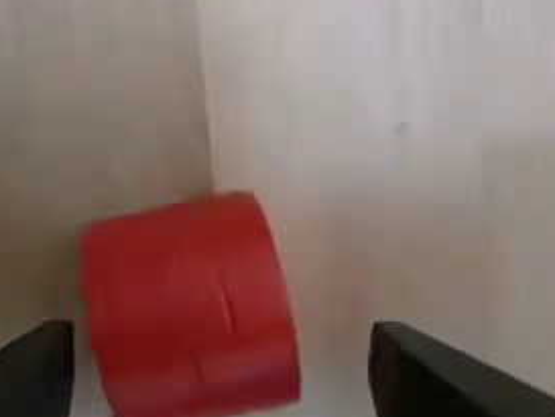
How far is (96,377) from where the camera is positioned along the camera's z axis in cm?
11.2

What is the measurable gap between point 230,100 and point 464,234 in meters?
0.047

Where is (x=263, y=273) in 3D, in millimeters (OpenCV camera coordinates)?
(-2, 9, 95)

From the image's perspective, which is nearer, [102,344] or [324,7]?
[102,344]

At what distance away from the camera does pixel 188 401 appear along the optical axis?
0.309 ft

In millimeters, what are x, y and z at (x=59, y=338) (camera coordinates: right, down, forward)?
(-32, 19, 92)

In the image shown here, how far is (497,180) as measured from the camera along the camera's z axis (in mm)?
120

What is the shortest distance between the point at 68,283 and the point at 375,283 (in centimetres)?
5.3

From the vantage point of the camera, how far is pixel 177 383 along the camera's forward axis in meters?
0.093

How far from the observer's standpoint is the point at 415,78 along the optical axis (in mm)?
115

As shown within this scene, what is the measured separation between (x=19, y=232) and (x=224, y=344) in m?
0.041

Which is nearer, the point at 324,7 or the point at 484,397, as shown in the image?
the point at 484,397

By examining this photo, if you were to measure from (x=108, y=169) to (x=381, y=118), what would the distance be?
46 mm

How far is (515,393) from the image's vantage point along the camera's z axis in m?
0.082

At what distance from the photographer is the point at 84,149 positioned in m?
0.106

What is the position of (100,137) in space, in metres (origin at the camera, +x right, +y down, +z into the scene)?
(-0.030, -0.012, 0.106)

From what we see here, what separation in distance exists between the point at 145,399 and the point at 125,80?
5.1 centimetres

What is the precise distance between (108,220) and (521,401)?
63mm

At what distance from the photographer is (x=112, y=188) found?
0.108 m

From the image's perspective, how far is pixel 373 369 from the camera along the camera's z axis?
108mm

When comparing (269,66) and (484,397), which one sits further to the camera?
(269,66)
